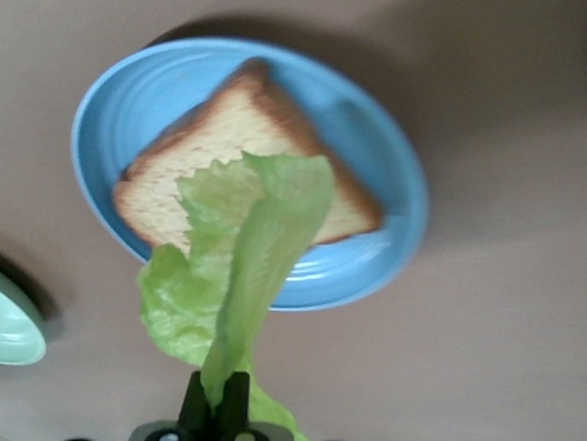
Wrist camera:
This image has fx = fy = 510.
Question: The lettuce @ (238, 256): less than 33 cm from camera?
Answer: Yes.

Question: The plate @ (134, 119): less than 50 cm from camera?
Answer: Yes.

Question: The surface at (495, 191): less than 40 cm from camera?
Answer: Yes.

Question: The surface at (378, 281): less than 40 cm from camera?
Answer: Yes.

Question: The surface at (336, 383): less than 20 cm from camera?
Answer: No.

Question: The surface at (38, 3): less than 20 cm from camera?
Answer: No.

